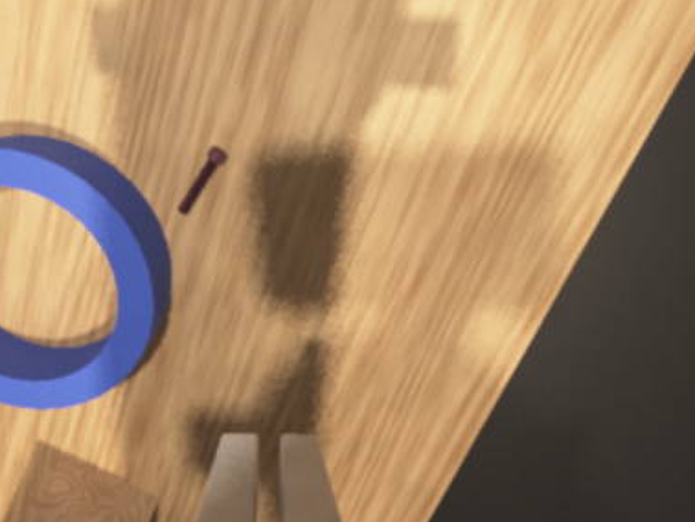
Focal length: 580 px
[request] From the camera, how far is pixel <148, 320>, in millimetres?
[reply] around 197 millimetres
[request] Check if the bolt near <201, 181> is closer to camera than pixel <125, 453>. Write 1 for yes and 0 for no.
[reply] 1
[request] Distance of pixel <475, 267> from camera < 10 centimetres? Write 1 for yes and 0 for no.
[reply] 0
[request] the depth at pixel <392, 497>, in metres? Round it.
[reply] around 0.26 metres
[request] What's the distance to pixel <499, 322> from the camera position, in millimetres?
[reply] around 226 millimetres
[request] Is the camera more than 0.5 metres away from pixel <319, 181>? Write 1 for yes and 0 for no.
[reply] 0
